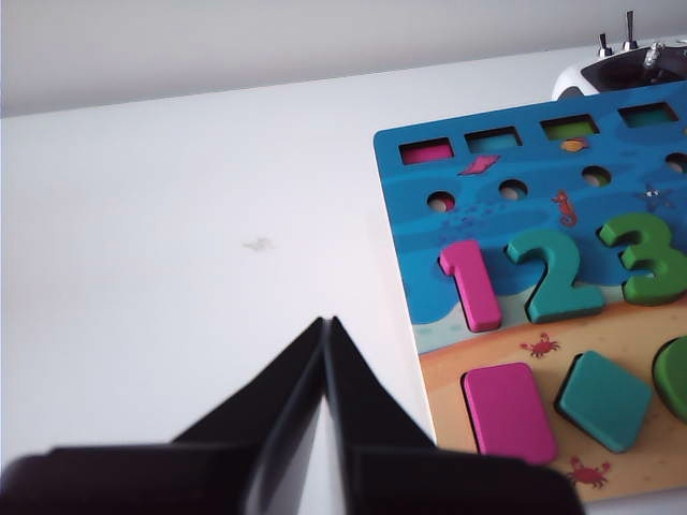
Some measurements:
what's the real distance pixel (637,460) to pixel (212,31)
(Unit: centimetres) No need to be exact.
~44 centimetres
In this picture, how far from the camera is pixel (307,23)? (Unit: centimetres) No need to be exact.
~43 centimetres
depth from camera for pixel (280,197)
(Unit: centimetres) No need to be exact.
~32 centimetres
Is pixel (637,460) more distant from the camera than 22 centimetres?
no
